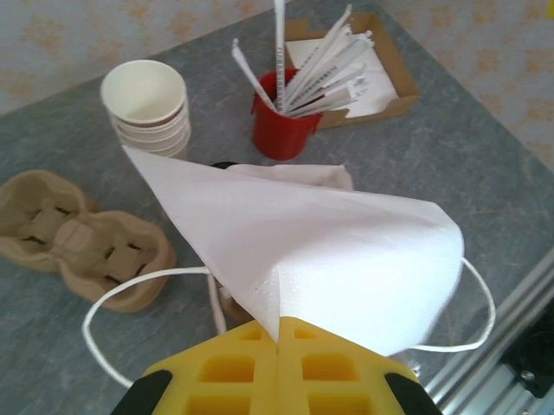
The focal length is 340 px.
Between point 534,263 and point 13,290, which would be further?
point 534,263

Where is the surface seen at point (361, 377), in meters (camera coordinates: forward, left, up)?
(0.062, -0.016, -0.031)

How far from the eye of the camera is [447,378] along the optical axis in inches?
18.97

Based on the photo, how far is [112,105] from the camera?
367 millimetres

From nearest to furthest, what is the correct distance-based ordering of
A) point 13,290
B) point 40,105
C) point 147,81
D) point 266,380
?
point 266,380 < point 147,81 < point 13,290 < point 40,105

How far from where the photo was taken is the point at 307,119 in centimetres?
47.6

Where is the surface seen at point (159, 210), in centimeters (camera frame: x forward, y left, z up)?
(51.1, 17.0, -0.3)

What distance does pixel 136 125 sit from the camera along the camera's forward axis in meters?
0.364

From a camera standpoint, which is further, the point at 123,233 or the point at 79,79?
the point at 79,79

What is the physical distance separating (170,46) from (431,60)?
54.2 cm

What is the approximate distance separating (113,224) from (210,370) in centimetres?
37.8

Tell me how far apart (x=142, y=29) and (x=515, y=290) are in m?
0.758

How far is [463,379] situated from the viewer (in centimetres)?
48.4

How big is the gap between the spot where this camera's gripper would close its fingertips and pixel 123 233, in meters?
0.369

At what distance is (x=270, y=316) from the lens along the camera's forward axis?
88 mm

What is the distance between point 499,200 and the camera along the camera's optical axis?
0.617m

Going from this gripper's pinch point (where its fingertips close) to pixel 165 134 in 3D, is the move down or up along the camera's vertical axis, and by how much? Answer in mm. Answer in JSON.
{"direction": "up", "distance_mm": 119}

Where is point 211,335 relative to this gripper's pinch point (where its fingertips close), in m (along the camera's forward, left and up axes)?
(0.363, 0.083, -0.137)

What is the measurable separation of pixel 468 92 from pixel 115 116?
693 mm

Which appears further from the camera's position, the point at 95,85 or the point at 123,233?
the point at 95,85

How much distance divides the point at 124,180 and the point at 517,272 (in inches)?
25.81

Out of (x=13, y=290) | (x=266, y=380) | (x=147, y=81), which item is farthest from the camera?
(x=13, y=290)

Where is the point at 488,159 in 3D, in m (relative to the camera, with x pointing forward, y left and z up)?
(0.648, -0.415, 0.094)

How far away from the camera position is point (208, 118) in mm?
586

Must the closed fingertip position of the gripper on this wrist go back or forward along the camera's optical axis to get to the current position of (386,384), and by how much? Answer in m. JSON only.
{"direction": "back", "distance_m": 0.035}

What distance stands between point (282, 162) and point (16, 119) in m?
0.427

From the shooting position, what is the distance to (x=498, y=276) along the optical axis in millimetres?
557
